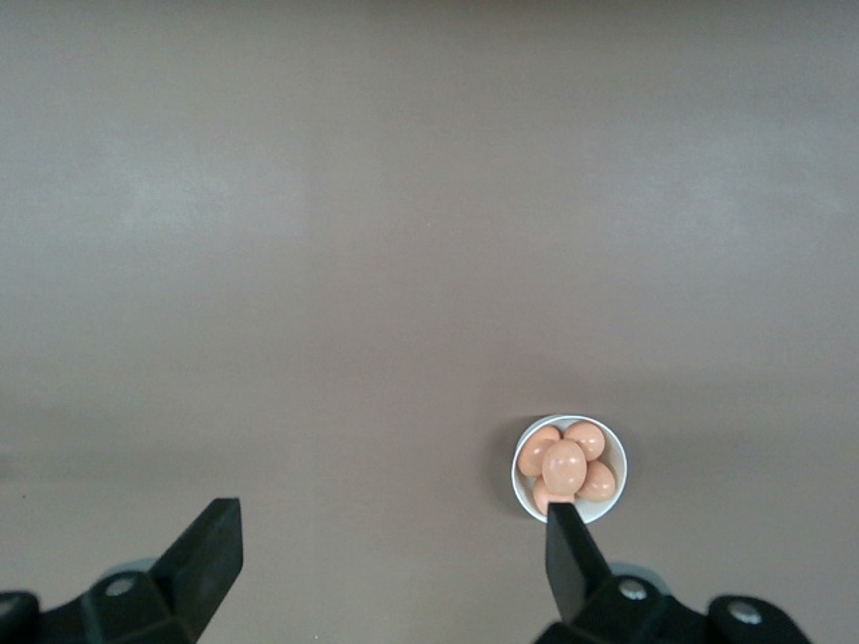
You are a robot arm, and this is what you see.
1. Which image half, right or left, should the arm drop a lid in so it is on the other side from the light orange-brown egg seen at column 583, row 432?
left
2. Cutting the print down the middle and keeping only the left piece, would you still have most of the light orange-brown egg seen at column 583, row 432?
no
